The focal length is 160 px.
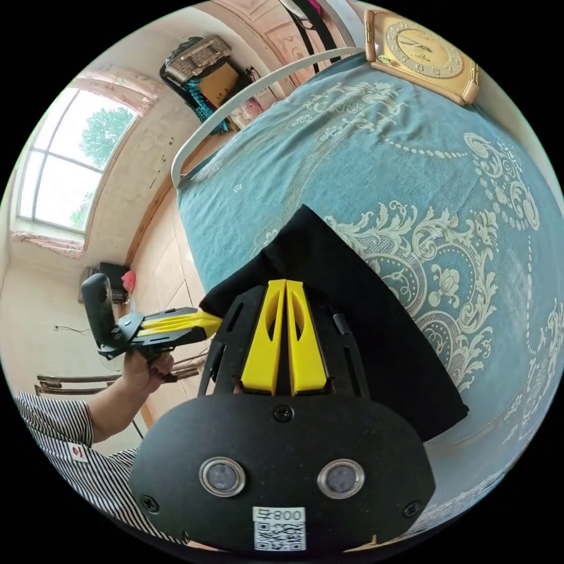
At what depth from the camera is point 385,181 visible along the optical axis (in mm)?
227

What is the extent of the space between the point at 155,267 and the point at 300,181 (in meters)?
2.613

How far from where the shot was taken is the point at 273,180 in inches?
12.98

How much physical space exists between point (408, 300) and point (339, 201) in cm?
20.1

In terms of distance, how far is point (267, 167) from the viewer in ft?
1.122

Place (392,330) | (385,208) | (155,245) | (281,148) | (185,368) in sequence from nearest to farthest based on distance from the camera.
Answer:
(392,330), (385,208), (281,148), (185,368), (155,245)

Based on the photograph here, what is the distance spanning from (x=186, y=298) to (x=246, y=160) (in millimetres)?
1492

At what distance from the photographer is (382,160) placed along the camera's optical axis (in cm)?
22.7

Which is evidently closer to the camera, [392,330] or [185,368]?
[392,330]

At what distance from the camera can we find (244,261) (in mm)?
338

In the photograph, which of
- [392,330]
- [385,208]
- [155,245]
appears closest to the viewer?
[392,330]

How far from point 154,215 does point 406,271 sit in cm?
376.5

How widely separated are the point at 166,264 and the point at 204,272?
197.0cm

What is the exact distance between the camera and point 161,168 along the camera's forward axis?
1900mm

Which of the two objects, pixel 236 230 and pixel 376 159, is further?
pixel 236 230

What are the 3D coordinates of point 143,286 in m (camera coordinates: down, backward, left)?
(-0.002, -2.253, 2.463)

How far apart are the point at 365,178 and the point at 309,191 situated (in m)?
0.111

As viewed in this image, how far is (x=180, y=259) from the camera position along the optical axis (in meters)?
1.644

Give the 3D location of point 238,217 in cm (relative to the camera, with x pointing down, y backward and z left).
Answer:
(-16.4, -36.0, 10.7)

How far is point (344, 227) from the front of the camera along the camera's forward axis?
256 millimetres

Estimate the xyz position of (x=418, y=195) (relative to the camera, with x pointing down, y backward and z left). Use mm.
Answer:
(-155, -199, -231)

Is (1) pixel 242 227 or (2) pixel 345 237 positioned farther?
(1) pixel 242 227

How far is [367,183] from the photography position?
0.790ft
